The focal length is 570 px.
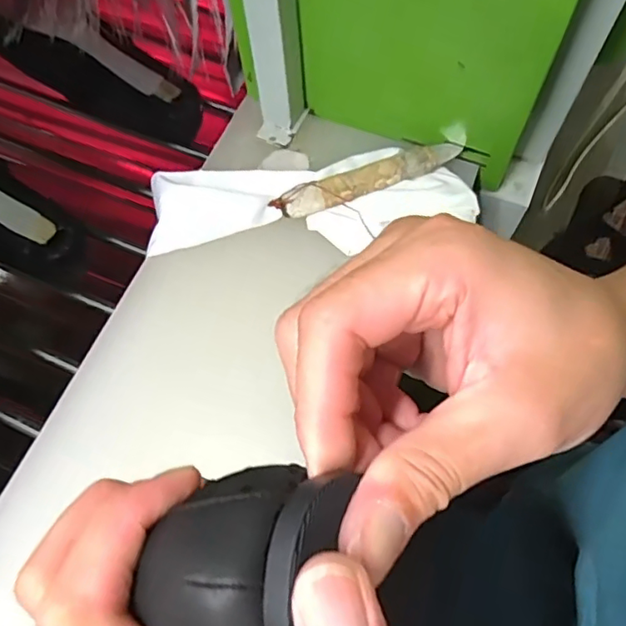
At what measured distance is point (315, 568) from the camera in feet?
0.455

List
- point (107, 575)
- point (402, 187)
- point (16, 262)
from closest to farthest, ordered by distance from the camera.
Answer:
point (107, 575) → point (402, 187) → point (16, 262)

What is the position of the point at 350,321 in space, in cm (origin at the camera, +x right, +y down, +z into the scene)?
(1.1, 0.3, 16.6)

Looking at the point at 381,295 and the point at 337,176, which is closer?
the point at 381,295

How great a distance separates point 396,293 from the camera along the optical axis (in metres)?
0.166

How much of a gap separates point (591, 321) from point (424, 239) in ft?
0.198

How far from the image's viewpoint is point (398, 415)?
0.207 metres

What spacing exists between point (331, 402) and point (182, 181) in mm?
396

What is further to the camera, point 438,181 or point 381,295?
point 438,181

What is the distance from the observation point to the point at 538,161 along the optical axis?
552 mm

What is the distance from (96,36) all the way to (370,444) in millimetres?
546

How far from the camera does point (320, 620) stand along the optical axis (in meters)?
0.137

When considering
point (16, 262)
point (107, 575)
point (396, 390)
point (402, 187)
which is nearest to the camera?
point (107, 575)

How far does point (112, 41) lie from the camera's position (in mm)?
573

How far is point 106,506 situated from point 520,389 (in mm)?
126

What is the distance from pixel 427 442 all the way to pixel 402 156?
0.375 metres

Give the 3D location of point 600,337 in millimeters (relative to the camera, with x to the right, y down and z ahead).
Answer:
(91, 8, 181)

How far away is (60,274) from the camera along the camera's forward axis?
1.791 feet

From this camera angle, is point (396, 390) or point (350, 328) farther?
point (396, 390)

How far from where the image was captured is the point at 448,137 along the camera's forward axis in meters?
0.507

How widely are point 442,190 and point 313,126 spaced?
0.146 metres

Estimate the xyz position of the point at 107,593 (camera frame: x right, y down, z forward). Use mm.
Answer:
(-55, 75, 153)

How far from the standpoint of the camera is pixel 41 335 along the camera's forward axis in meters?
0.759
